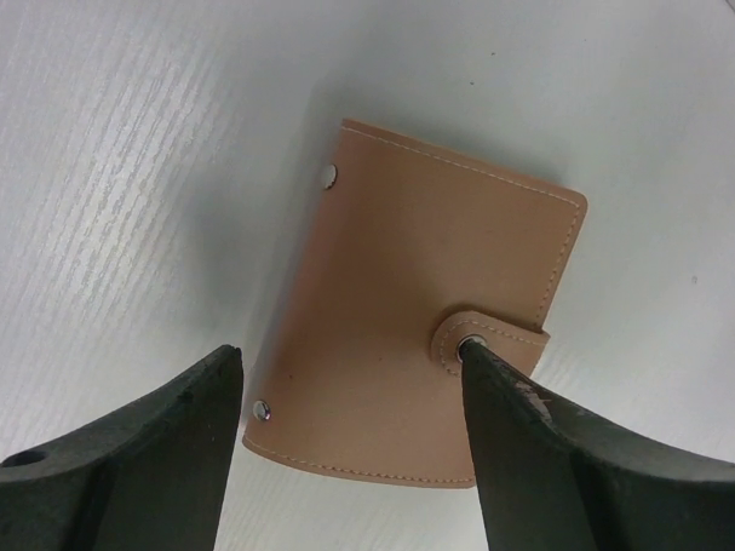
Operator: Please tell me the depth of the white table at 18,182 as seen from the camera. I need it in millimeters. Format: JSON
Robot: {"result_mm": 137}
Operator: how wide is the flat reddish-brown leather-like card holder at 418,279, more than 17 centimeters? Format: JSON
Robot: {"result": false}
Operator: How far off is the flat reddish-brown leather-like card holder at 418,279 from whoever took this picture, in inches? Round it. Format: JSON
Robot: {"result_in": 6}
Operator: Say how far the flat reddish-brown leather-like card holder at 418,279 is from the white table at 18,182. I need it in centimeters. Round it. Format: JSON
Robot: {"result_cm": 11}
